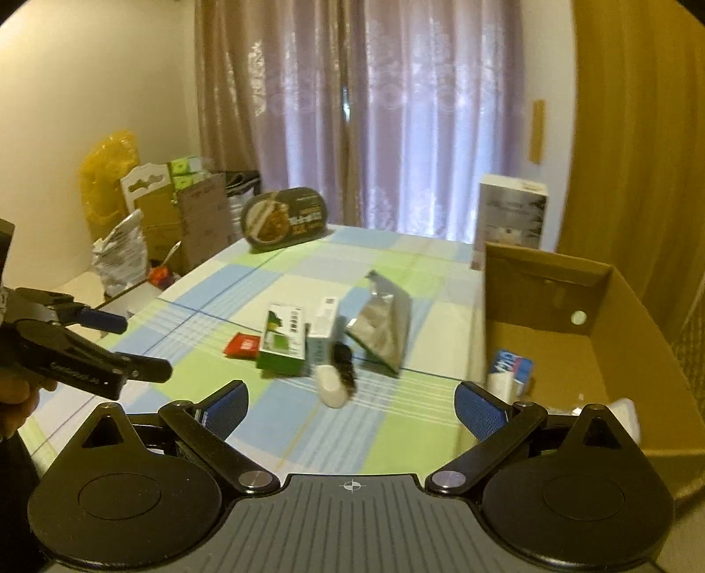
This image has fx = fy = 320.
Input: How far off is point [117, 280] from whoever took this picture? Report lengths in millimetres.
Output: approximately 1044 millimetres
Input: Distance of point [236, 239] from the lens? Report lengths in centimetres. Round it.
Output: approximately 163 centimetres
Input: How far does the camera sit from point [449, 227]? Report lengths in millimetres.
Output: approximately 1562 millimetres
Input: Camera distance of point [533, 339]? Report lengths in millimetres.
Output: approximately 442 millimetres
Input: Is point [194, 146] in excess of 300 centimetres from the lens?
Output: no
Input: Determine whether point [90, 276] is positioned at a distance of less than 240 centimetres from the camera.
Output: yes
